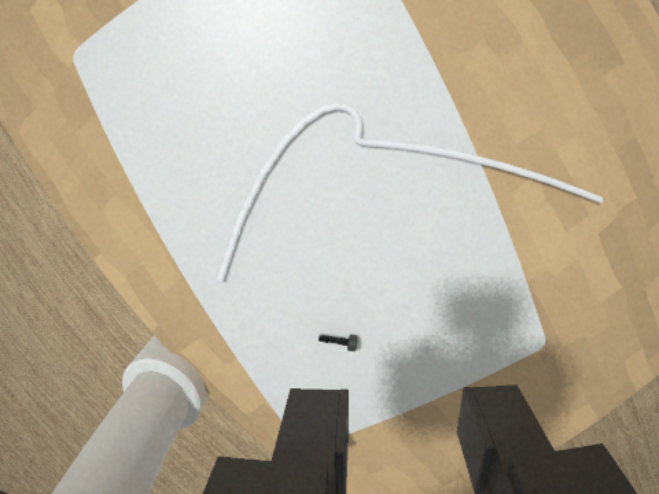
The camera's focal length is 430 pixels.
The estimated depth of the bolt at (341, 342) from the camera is 375 millimetres.
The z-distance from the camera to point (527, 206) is 344 millimetres.
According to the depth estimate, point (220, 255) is 369 millimetres from the camera.
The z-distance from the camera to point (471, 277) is 363 millimetres.
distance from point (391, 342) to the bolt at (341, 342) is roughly 48 millimetres
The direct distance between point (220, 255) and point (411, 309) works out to 176 millimetres.
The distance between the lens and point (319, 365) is 395 millimetres.
